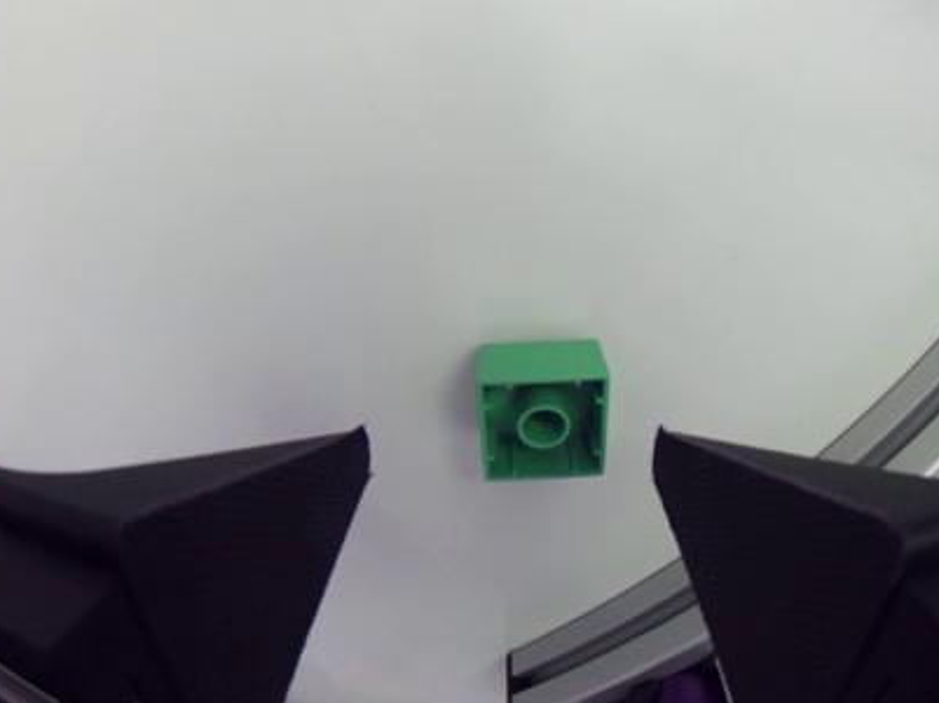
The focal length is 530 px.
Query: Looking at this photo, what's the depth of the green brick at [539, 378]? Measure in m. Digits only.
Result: 0.125
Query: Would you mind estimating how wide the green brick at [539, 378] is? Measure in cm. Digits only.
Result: 3.2
